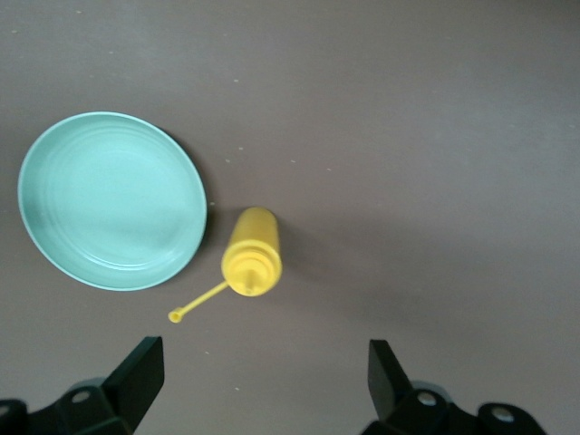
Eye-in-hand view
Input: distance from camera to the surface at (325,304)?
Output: 45 cm
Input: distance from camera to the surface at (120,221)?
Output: 40 cm
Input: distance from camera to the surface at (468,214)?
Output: 42 cm
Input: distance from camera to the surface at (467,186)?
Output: 42 cm
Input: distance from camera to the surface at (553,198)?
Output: 43 cm
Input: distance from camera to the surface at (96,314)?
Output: 44 cm
